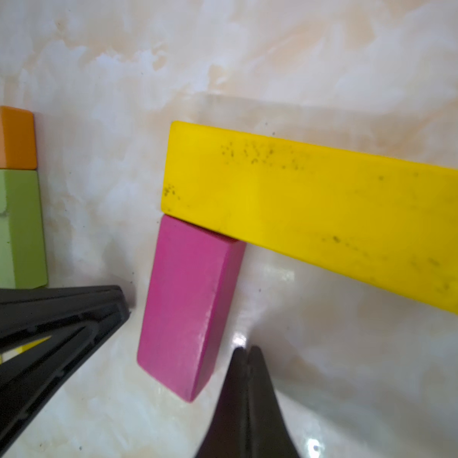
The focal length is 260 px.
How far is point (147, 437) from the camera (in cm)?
12.7
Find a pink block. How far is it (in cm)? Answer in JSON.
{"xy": [197, 261], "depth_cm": 8.5}
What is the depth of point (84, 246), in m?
0.132
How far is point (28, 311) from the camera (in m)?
0.087
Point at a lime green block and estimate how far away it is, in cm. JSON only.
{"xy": [6, 188], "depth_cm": 12.8}
